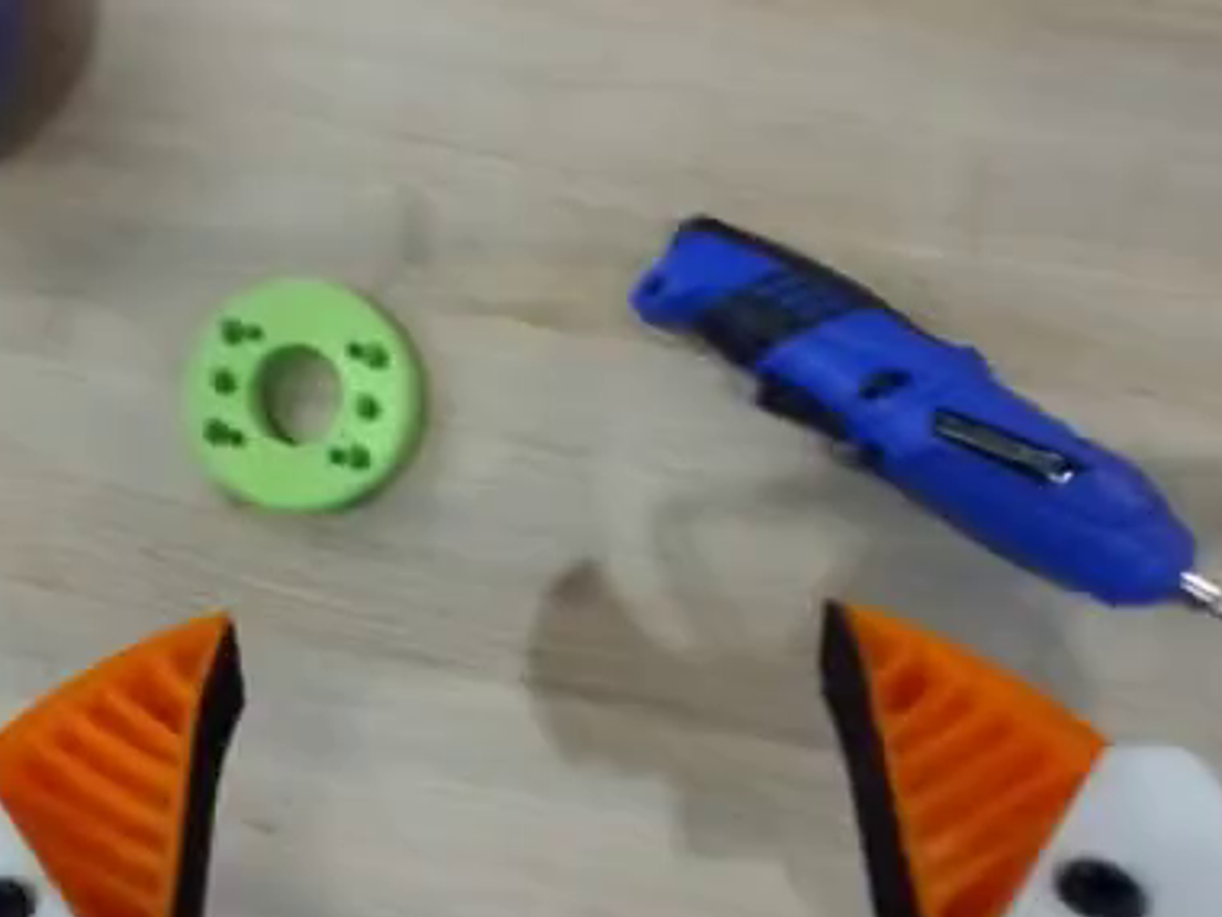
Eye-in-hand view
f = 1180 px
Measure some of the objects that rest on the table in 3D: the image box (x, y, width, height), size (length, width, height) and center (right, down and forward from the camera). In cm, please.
green plastic ring: [183, 280, 241, 232]; [9.0, 8.5, 2.1]; [-11.5, -2.2, 44.8] cm

